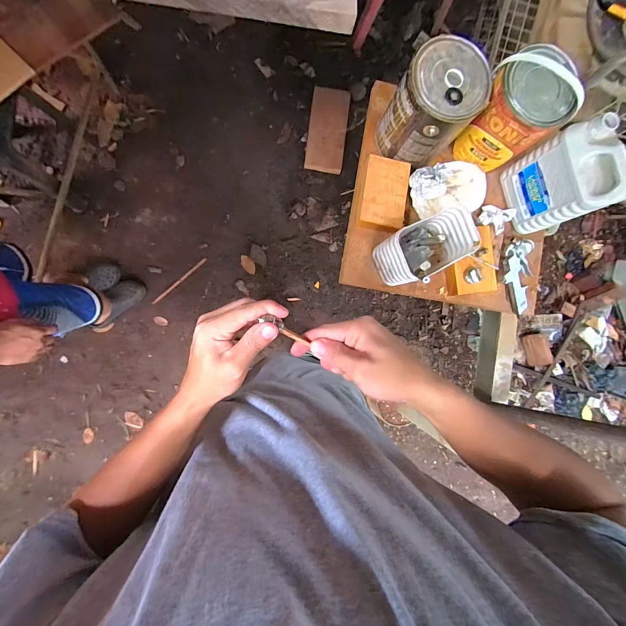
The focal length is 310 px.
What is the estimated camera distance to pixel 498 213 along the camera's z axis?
782 millimetres

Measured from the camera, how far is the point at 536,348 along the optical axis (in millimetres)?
1690

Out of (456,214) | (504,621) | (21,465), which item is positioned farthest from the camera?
(21,465)

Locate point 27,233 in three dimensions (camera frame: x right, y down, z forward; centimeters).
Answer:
(-131.9, -37.0, 142.0)

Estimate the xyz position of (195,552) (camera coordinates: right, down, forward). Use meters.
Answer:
(-0.080, 0.163, 0.209)

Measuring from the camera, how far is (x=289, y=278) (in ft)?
5.022

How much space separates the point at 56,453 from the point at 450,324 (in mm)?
1938

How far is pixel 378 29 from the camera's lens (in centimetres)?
162.9

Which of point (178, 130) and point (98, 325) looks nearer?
point (98, 325)

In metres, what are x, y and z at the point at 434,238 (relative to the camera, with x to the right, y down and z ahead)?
(0.270, -0.166, 0.685)

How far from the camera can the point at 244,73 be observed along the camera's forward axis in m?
1.540

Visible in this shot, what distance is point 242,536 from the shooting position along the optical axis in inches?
8.57

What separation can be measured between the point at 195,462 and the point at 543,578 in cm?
30.8

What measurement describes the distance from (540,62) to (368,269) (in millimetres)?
519

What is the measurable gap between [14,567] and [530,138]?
3.220ft

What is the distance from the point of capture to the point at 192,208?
1447mm

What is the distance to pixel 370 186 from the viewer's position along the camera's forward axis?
0.723m

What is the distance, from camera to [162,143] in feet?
4.830

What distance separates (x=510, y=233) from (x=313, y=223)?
3.065 feet

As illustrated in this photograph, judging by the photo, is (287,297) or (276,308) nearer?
(276,308)

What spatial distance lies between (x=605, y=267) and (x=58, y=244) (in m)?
2.768

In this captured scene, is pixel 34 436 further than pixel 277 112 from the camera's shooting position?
No

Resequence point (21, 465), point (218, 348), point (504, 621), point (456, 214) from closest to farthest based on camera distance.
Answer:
1. point (504, 621)
2. point (218, 348)
3. point (456, 214)
4. point (21, 465)
